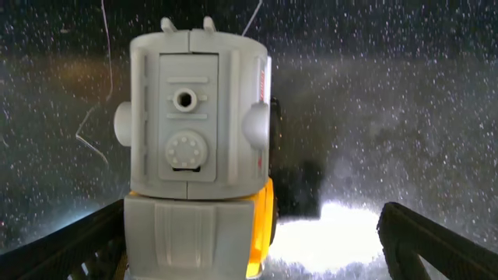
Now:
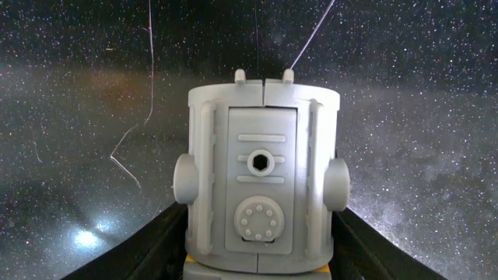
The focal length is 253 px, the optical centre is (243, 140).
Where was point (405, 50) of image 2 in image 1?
[345, 15]
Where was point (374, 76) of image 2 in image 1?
[318, 41]
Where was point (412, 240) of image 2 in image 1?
[361, 190]
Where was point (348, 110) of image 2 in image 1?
[296, 75]
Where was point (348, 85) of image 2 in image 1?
[295, 51]
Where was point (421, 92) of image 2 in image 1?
[362, 55]
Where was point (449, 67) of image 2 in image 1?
[385, 29]
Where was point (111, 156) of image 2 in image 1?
[77, 135]
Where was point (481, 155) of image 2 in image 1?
[417, 109]
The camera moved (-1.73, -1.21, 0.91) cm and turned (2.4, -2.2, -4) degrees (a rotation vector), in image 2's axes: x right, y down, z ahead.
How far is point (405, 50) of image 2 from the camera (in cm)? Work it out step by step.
Same point in image 1: (345, 15)
Lens distortion: small
Corrected for the turn = (345, 15) rotated by (-2.4, 2.2, 4) degrees = (363, 34)
Disparity in x = 363 - 405 = -42 px
Pixels from centre = 363 - 243 = 120 px
Depth = (focal length × move right - pixels from centre × move ahead) / disparity = (253 × (-1.73) - 120 × 0.91) / (-42) = (-437.69 - 109.2) / (-42) = -546.89 / (-42) = 13.0 cm
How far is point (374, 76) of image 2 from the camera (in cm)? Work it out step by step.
Same point in image 1: (318, 41)
Lens distortion: small
Corrected for the turn = (318, 41) rotated by (-2.4, 2.2, 4) degrees = (334, 58)
Disparity in x = 334 - 374 = -40 px
Pixels from centre = 334 - 243 = 91 px
Depth = (focal length × move right - pixels from centre × move ahead) / disparity = (253 × (-1.73) - 91 × 0.91) / (-40) = (-437.69 - 82.81) / (-40) = -520.5 / (-40) = 13.0 cm
